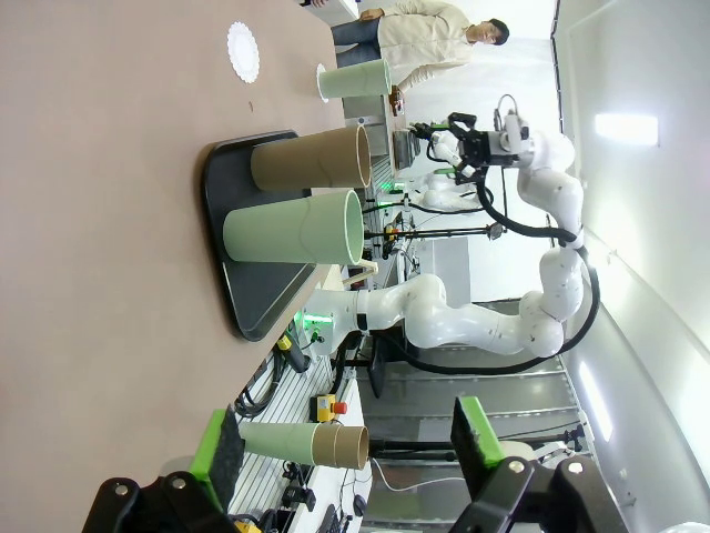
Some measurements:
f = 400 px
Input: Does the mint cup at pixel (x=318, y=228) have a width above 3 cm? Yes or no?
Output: yes
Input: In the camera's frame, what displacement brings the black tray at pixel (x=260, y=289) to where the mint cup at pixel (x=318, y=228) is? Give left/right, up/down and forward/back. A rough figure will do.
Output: 10 cm right, then 7 cm up, then 18 cm back
